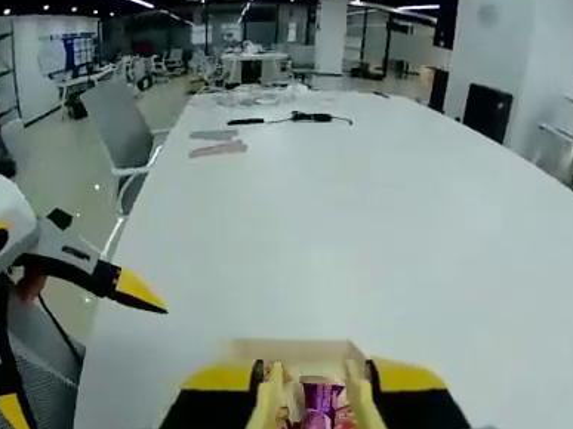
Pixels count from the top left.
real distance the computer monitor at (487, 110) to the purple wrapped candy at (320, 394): 2.757 m
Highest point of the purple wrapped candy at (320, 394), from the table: 0.032 m
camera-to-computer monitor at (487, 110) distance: 2.267 m
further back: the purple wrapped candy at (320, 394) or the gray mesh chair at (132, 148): the gray mesh chair
